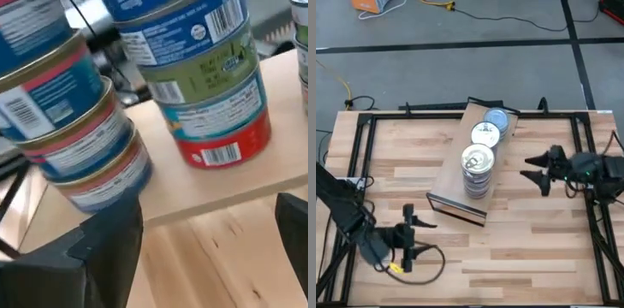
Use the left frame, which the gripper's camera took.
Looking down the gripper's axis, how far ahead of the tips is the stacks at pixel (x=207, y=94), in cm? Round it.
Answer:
It's 9 cm.
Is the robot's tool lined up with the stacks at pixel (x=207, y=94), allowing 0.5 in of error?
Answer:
no
